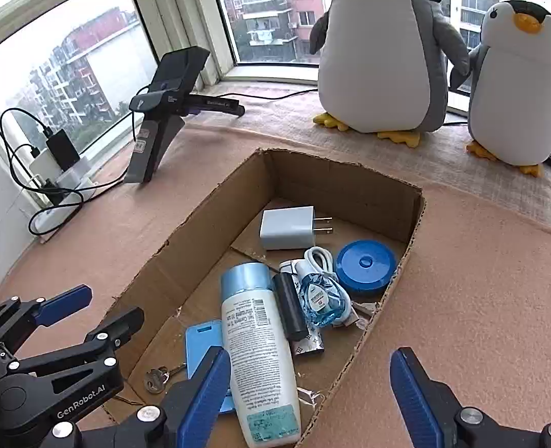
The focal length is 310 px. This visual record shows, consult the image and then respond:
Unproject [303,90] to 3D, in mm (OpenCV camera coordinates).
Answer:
(45, -236, 521)

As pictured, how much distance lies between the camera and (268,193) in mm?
321

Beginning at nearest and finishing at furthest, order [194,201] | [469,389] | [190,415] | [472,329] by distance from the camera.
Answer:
[190,415], [469,389], [472,329], [194,201]

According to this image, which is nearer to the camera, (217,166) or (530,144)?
(530,144)

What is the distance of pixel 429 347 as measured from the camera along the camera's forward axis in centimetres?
20.5

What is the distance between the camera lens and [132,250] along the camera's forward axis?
1.150 ft

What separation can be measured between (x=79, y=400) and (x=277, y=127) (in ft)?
1.365

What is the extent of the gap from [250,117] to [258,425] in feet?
1.457

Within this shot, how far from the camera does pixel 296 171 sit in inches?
11.61

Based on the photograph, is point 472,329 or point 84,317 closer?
point 472,329

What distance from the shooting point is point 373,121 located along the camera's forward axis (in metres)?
0.377

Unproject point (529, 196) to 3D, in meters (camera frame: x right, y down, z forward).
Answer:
(0.294, -0.044, 0.282)

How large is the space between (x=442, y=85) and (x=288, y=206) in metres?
0.239

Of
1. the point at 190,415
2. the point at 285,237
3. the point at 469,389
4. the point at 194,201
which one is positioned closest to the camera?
the point at 190,415

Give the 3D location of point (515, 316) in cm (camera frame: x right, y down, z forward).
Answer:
(20.1, 7.2, 20.0)

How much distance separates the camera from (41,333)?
29.8 centimetres

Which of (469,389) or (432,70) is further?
(432,70)

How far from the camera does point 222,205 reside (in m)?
0.280

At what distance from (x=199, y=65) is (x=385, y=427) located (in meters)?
0.473

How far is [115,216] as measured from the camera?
40.6 cm

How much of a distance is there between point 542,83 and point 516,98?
4.1 centimetres

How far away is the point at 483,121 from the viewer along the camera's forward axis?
0.303 metres

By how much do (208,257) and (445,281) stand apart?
0.213 meters
